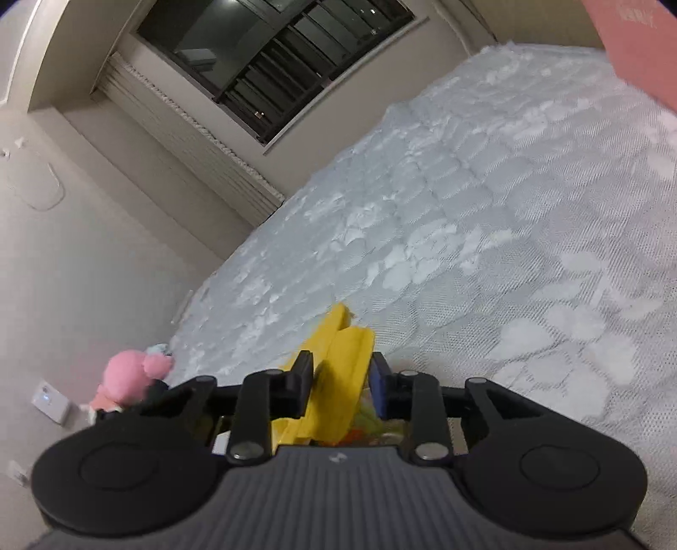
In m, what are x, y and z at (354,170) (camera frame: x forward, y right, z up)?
(0.865, 0.046, 0.330)

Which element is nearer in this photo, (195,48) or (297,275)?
(297,275)

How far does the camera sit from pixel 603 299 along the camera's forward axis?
0.172 metres

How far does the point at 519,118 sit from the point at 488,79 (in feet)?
1.051

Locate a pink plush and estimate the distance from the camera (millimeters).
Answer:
(131,377), 959 millimeters

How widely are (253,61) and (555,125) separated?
2051mm

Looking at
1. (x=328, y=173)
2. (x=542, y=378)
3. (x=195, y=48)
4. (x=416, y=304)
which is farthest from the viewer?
(x=195, y=48)

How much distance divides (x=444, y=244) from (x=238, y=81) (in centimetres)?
212.1

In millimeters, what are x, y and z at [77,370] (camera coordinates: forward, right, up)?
(997, -1149, -377)

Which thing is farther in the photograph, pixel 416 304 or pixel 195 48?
pixel 195 48

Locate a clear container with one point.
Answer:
(372, 423)

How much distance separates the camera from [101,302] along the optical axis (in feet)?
4.010

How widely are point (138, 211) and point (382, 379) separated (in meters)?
1.978

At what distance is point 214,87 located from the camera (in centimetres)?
177.7

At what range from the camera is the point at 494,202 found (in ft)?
1.100

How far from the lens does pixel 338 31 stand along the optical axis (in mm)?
1535

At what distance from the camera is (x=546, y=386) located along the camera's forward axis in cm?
17.5

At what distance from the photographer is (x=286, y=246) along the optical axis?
85.1 centimetres

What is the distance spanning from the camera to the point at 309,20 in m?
1.491
